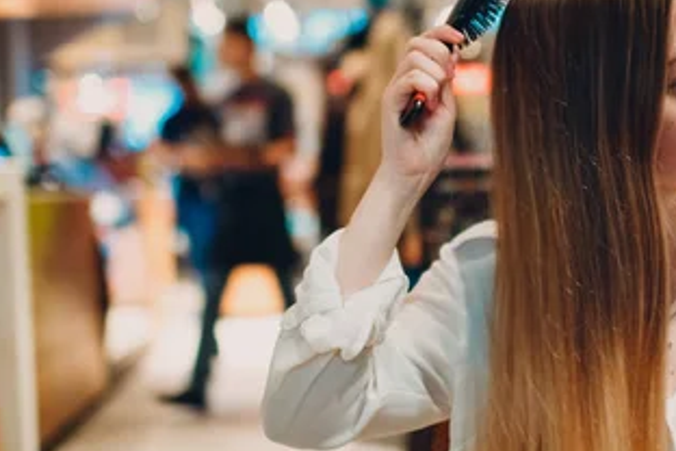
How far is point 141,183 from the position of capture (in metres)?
8.29

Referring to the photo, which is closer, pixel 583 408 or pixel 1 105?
pixel 583 408

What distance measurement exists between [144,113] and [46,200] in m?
7.07

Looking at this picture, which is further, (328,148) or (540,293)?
(328,148)

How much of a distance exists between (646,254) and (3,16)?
18.2ft

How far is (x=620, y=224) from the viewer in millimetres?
1012

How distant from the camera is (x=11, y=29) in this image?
25.2 feet

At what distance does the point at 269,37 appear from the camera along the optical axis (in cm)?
901

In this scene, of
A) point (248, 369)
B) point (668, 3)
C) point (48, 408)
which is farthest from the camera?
point (248, 369)

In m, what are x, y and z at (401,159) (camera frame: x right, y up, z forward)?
(0.07, 0.07, 1.07)

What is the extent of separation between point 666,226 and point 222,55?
347 centimetres

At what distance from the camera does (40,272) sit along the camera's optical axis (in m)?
4.04

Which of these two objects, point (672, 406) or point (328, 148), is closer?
point (672, 406)

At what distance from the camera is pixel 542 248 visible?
1030mm

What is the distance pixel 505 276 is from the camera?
3.44 ft

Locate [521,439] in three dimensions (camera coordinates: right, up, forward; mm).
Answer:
(177, -206, 1016)

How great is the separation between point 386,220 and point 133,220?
23.2 ft

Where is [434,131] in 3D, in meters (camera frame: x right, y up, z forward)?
(0.10, 0.10, 1.07)

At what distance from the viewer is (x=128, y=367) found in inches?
219

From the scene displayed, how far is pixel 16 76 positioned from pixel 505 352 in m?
7.90

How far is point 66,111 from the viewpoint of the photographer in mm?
10617

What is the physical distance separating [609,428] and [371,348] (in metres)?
0.25

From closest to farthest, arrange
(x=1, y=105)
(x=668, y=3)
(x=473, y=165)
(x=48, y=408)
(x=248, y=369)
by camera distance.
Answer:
(x=668, y=3)
(x=473, y=165)
(x=48, y=408)
(x=248, y=369)
(x=1, y=105)
